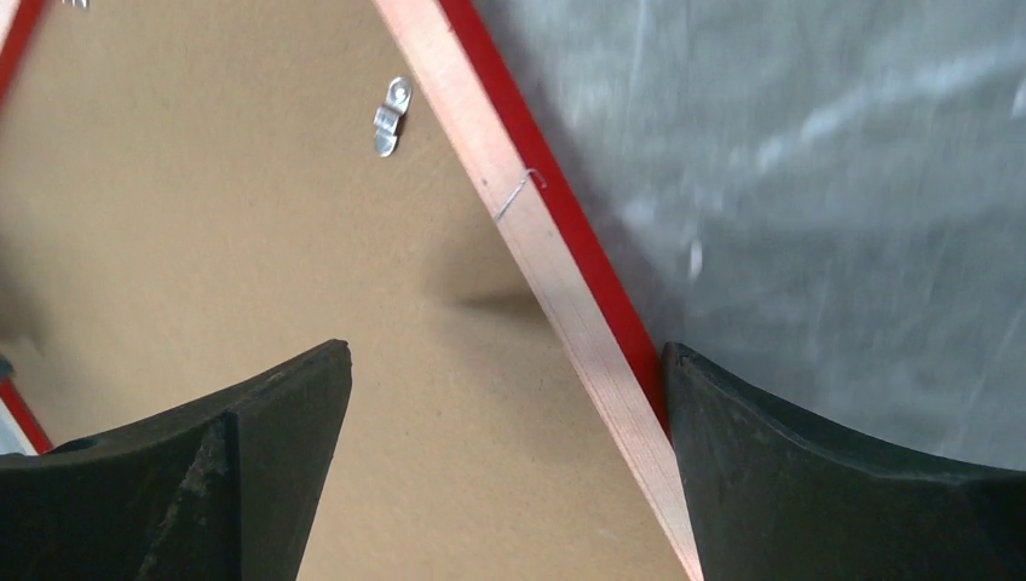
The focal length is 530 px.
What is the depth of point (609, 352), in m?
0.14
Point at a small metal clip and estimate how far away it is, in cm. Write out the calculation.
Pixel: (390, 114)
Endpoints: (378, 151), (402, 78)
Size in the image = √((402 - 378)² + (151 - 78)²) = 77 px
Actual size ≈ 2.4 cm
Depth = focal length · actual size / size in the image = 530 · 2.4 / 77 = 16.5 cm
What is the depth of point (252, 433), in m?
0.10
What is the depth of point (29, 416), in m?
0.39
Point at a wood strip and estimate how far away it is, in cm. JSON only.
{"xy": [450, 85], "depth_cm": 13.9}
